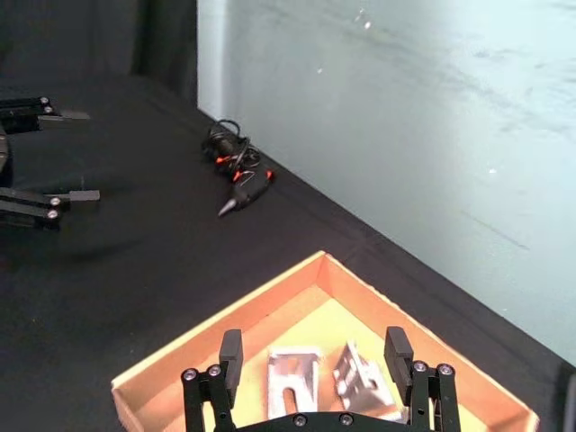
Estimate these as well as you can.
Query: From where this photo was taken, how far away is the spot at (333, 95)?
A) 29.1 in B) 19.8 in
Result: A
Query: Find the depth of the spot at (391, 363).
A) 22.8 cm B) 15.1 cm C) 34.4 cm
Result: B
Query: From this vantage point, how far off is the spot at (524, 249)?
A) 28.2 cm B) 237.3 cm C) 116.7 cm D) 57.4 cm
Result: D
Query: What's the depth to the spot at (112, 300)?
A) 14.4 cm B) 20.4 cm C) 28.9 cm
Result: C
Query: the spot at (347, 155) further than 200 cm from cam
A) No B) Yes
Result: A
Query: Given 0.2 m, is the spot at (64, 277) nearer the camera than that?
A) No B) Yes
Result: A
